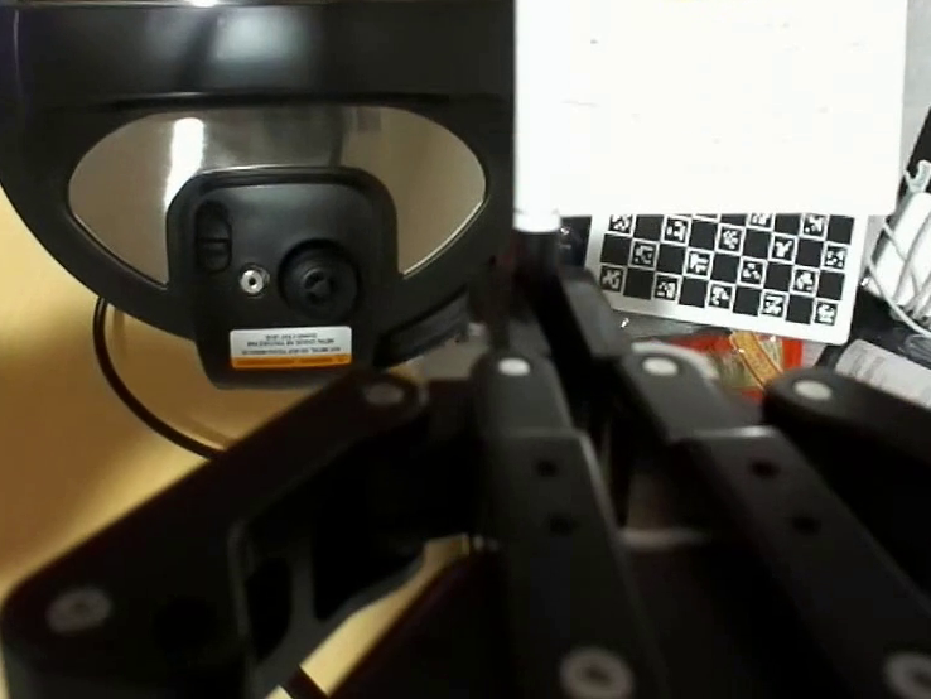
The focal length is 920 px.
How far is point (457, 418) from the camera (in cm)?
12.0
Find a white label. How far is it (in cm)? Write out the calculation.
Pixel: (286, 347)
Edges: (230, 349), (351, 345)
Apparent size = sqrt((351 - 230)**2 + (349 - 345)**2) = 121 px
True size ~ 5.2 cm
Depth = focal length * true size / apparent size = 920 * 5.2 / 121 = 39.5 cm
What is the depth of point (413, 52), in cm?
37.9
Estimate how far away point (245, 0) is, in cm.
36.5
